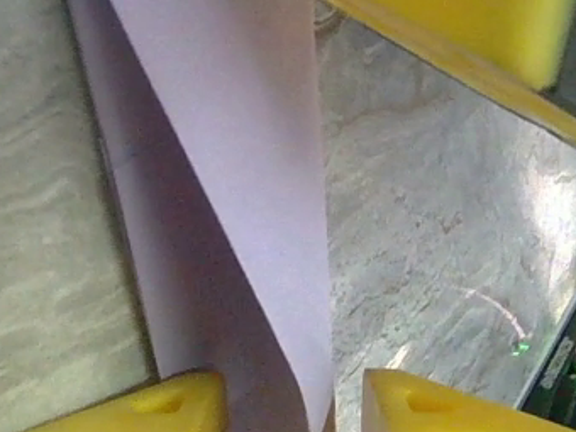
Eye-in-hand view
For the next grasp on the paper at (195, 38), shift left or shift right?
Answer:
left
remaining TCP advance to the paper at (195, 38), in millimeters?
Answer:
7
